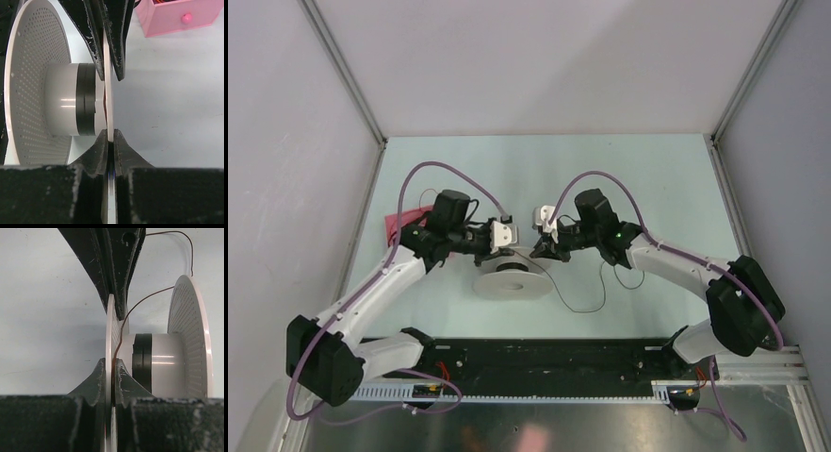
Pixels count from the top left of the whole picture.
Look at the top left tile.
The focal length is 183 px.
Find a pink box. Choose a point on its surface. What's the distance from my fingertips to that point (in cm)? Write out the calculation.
Where the fingertips would meet: pixel (111, 130), depth ≈ 14.9 cm
Pink box: pixel (180, 16), depth ≈ 33.2 cm
Ahead = object depth − fingertip depth = 33.2 − 14.9 = 18.3 cm
Right of the fingertips ≈ 12.6 cm
Down from the fingertips ≈ -18.7 cm
Straight-line distance = √(ahead² + right² + down²) = √(18.3² + 12.6² + (-18.7)²) = 29.0 cm
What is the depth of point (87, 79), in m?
0.174
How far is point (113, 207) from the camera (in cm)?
26.2
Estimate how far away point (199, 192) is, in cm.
3.0
